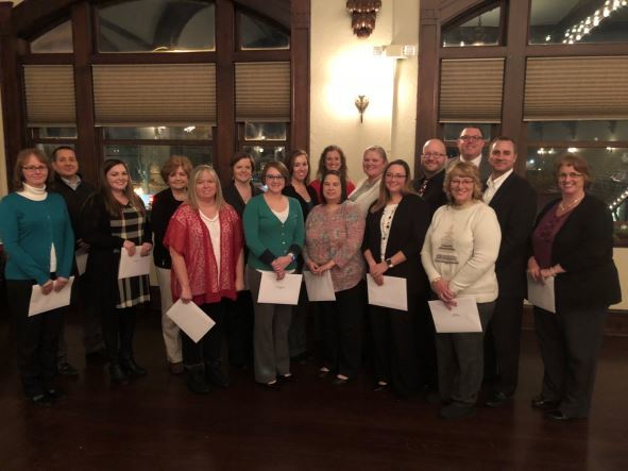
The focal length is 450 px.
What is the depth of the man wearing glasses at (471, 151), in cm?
283.8
